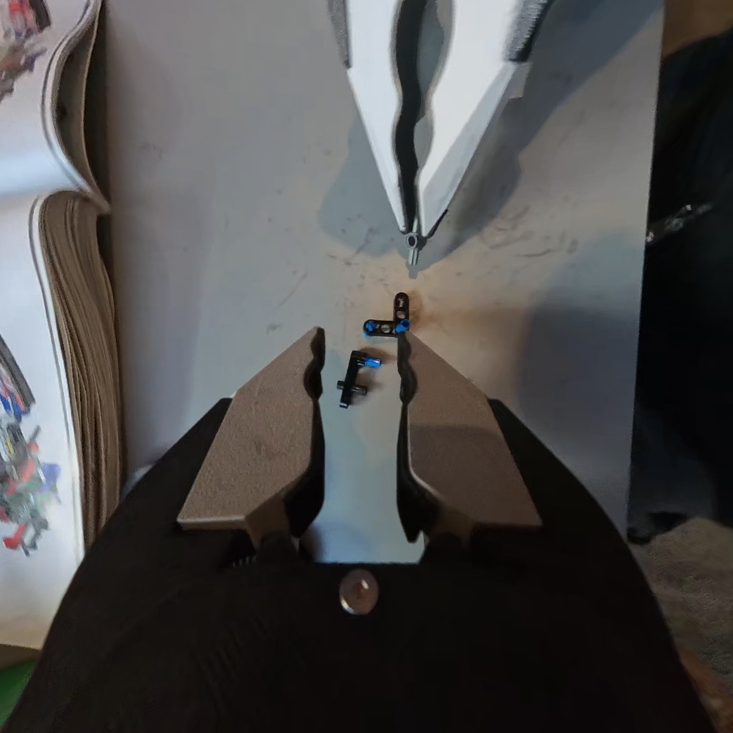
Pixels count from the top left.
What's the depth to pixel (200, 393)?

Depth: 19.1 centimeters.

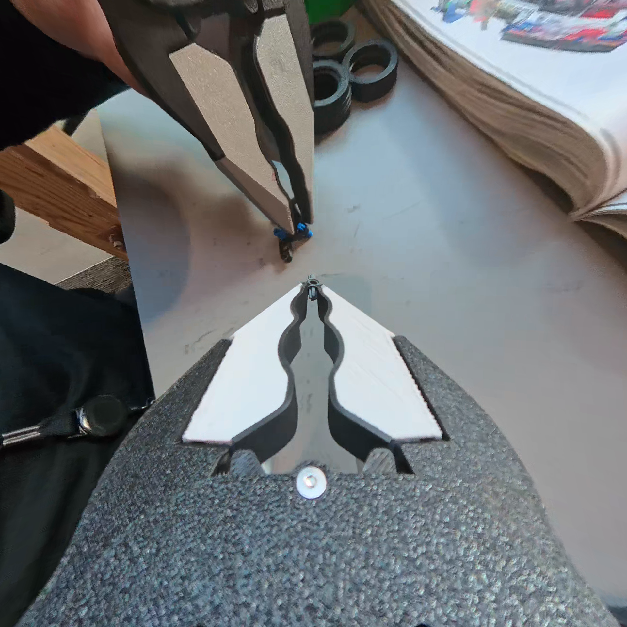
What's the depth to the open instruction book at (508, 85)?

Depth: 15.4 centimeters.

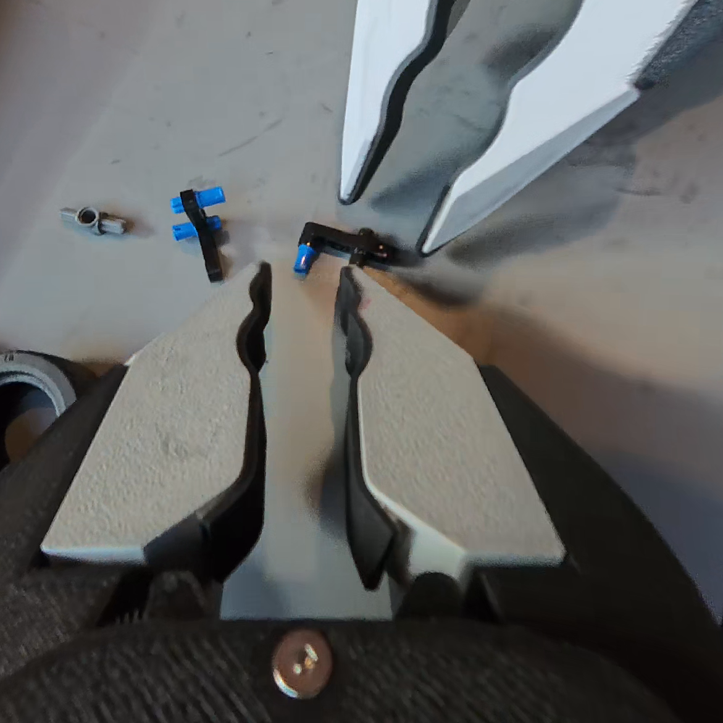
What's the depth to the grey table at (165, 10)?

Depth: 17.0 centimeters.

